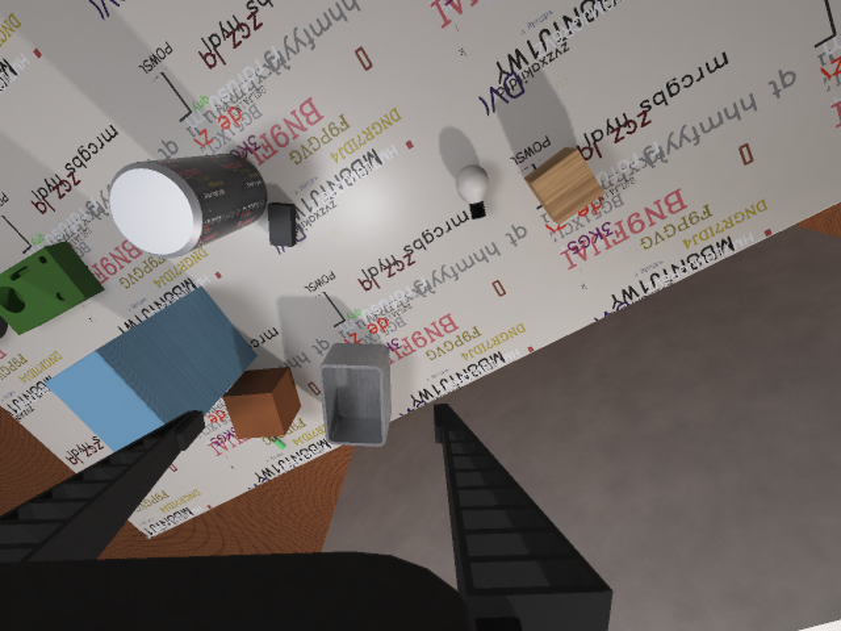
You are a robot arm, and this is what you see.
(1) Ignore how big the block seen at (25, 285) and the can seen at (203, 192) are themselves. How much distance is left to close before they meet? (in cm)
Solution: around 15.5 cm
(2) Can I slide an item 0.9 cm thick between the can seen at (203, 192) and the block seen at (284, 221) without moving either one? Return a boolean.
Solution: false
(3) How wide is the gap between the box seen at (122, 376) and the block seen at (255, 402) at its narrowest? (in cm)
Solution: around 0.8 cm
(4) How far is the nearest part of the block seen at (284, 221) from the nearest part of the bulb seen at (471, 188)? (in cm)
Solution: around 15.2 cm
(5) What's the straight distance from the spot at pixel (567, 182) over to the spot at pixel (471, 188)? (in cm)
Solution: around 7.7 cm
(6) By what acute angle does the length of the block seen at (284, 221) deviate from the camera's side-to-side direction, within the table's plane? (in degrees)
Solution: around 86 degrees
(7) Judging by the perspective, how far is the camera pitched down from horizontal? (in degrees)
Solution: around 67 degrees
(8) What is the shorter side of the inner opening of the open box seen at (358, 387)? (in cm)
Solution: around 5.7 cm
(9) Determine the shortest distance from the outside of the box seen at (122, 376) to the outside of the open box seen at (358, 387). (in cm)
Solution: around 8.2 cm
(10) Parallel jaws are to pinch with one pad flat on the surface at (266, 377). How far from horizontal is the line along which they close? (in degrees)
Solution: around 0 degrees
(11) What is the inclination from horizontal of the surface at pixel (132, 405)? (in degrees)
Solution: around 0 degrees
